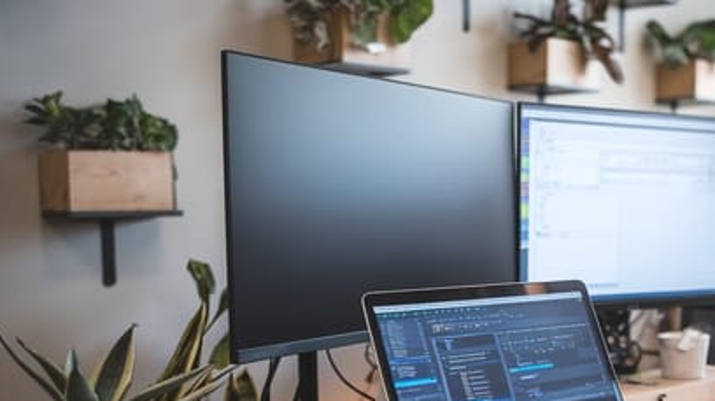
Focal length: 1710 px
- the wall-mounted planter at x=106, y=191 depth value: 266 cm
- the wall-mounted planter at x=106, y=191 physical width: 21 cm
